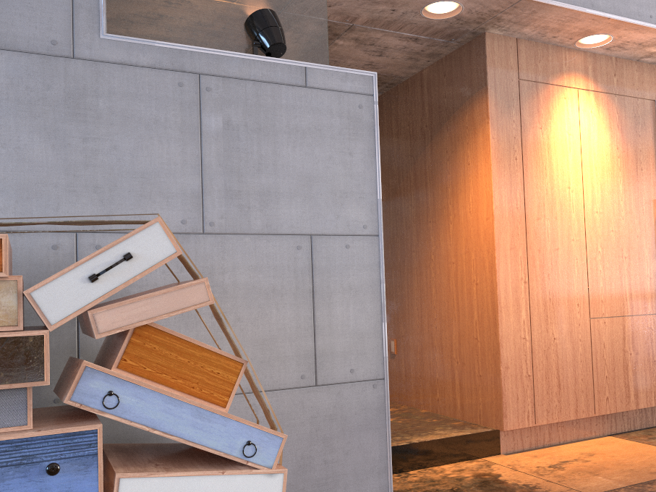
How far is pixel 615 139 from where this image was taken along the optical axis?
4.58 m

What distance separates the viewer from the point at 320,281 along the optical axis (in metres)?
2.98

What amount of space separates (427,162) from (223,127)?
2242mm

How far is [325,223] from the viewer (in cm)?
302

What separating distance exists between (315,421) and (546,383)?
6.31 ft

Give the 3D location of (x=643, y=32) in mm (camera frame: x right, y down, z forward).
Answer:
(2093, -1414, 4220)

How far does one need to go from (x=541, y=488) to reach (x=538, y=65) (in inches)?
107

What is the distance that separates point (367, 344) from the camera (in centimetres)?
305

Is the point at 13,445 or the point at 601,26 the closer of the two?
the point at 13,445

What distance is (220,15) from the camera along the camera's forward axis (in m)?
3.01

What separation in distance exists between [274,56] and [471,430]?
2.55m

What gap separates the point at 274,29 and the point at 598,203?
269 centimetres

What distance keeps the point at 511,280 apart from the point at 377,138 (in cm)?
150

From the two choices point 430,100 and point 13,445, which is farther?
point 430,100

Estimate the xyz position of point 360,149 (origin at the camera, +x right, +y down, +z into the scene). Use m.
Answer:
(0.16, -0.47, 3.13)

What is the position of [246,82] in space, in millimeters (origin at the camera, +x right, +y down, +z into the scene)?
(-363, -730, 2915)

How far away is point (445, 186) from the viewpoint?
4.54m

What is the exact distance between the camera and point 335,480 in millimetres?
2923

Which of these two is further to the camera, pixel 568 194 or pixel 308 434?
pixel 568 194

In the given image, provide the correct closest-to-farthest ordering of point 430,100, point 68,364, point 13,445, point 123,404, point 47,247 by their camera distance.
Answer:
point 13,445 < point 123,404 < point 68,364 < point 47,247 < point 430,100

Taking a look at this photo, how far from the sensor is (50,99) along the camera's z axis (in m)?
2.57

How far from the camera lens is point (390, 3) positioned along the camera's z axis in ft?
12.2

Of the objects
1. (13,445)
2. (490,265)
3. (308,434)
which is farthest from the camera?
(490,265)
